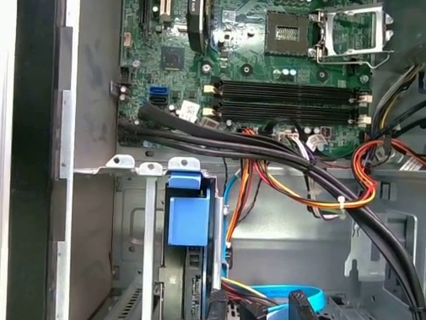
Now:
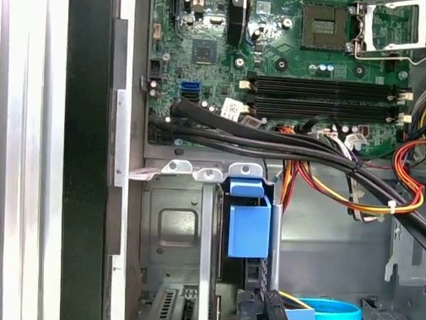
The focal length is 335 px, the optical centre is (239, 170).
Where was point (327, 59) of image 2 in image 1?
[291, 64]
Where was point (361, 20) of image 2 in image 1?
[322, 27]
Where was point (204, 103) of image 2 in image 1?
[171, 106]
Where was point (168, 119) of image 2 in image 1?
[137, 122]
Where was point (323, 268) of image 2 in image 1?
[291, 265]
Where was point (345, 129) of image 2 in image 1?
[307, 130]
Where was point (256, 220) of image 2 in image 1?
[196, 211]
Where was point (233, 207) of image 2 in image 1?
[173, 198]
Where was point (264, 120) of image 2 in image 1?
[229, 122]
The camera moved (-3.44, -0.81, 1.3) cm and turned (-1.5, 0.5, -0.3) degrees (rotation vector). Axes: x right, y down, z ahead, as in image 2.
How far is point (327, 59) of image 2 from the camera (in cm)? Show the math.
Match in image 1: (291, 64)
Lens distortion: small
Without the rotation = (291, 64) rotated by (1.5, -0.5, 0.3) degrees = (289, 55)
Disparity in x = 289 - 327 = -38 px
Pixels from centre = 289 - 239 = 50 px
Depth = (focal length · move right - pixels from centre · move ahead) / disparity = (335 · (-3.44) - 50 · 1.3) / (-38) = (-1152.4 - 65) / (-38) = -1217.4 / (-38) = 32.0 cm
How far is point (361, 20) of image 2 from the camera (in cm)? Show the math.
Match in image 1: (322, 27)
Lens distortion: small
Without the rotation = (322, 27) rotated by (1.5, -0.5, 0.3) degrees = (321, 17)
Disparity in x = 321 - 361 = -40 px
Pixels from centre = 321 - 239 = 82 px
Depth = (focal length · move right - pixels from centre · move ahead) / disparity = (335 · (-3.44) - 82 · 1.3) / (-40) = (-1152.4 - 106.6) / (-40) = -1259 / (-40) = 31.5 cm
